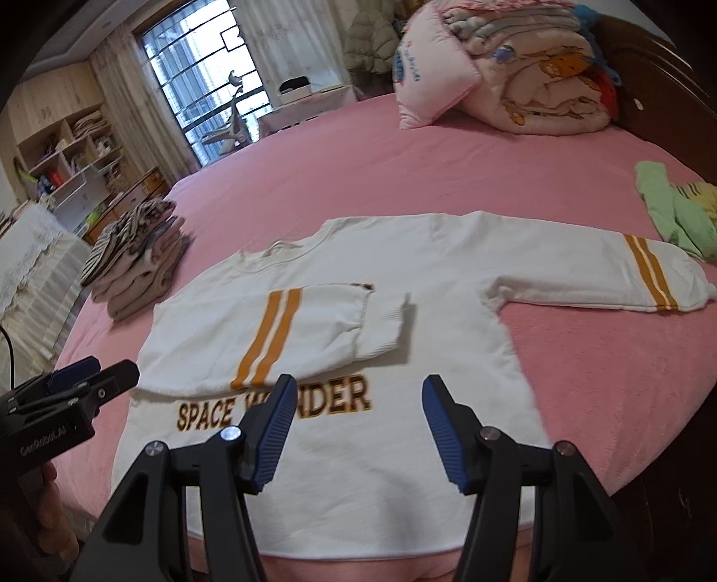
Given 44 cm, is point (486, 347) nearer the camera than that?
Yes

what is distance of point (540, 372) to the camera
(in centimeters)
19.4

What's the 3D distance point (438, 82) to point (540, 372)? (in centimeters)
72.3

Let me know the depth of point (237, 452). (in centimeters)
6.9

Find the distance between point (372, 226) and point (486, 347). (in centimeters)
25.6

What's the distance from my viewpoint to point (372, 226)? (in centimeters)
40.0

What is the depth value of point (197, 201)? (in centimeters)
82.2

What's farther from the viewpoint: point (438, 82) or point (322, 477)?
point (438, 82)

